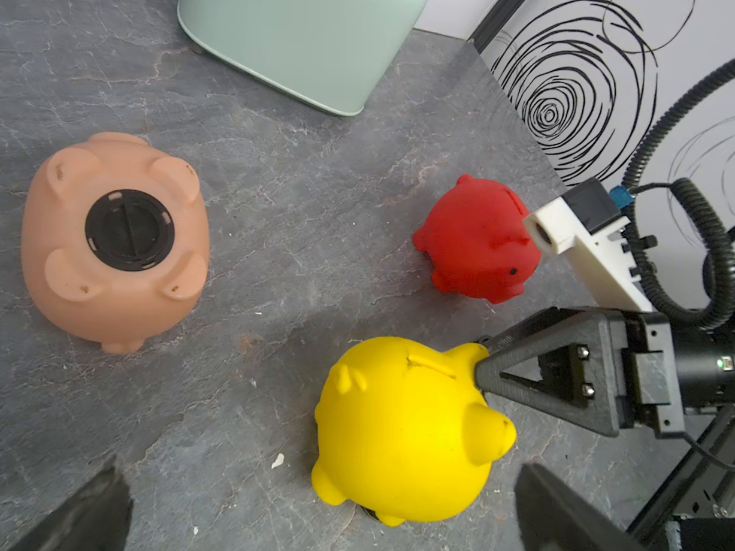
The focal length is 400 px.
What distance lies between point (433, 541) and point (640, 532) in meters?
0.261

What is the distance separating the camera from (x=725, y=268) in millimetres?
238

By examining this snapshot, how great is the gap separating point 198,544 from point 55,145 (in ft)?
0.960

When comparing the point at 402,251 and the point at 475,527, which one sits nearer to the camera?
the point at 475,527

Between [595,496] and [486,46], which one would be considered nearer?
[595,496]

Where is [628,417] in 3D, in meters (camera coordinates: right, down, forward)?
(0.150, 0.076, 0.260)

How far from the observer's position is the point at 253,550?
0.257 meters

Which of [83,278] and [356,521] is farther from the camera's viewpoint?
[356,521]

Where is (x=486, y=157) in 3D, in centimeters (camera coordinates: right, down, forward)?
(17.6, -17.1, 63.4)

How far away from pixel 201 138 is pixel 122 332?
218mm

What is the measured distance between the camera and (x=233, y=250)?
1.102 feet

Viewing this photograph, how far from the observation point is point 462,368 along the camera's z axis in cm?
27.7

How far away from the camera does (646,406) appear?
0.828ft

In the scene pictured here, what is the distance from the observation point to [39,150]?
0.280m

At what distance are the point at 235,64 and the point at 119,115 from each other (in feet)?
0.441

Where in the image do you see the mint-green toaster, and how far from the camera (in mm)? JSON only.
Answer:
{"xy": [297, 9], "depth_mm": 364}

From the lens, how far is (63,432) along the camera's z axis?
0.225 metres

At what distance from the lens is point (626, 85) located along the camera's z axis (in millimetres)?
693
